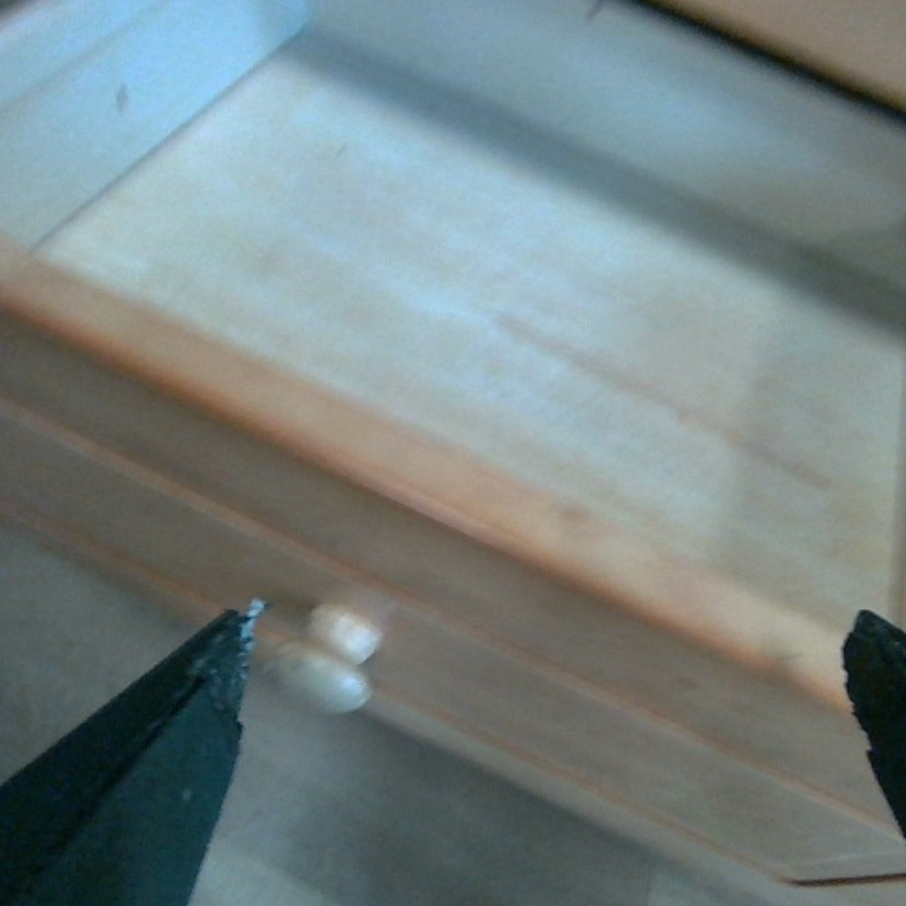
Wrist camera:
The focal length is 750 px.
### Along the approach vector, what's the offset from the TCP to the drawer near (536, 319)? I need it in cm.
That'd be 22.0 centimeters.

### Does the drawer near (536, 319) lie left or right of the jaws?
Right, I think.

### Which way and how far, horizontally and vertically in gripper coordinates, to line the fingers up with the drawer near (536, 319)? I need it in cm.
Move the gripper 1.7 centimeters right and 3.4 centimeters down.

